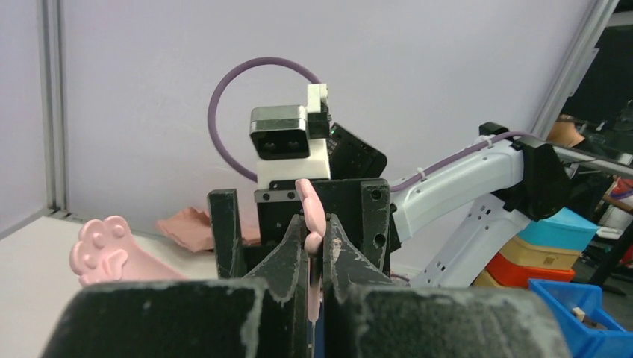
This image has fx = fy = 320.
Question: Estimate how far from the lens the point at 396,264 is.
(A) 160.8 cm (B) 84.8 cm
Answer: (B)

Question: Estimate how far from the lens the point at 234,238 is.
(A) 23.6 cm (B) 40.5 cm
Answer: (A)

Question: Estimate how far from the lens the point at 84,147 is.
(A) 117.8 cm (B) 44.3 cm (C) 72.2 cm
Answer: (C)

